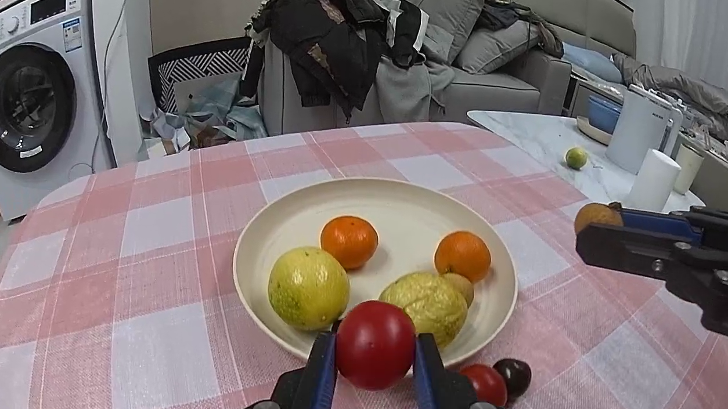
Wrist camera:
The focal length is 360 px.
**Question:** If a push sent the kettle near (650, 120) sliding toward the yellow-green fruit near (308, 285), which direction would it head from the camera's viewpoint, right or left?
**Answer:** Left.

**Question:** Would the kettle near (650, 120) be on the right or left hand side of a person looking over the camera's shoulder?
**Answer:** Right.

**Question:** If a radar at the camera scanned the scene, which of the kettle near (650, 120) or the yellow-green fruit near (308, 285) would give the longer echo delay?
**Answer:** The kettle.

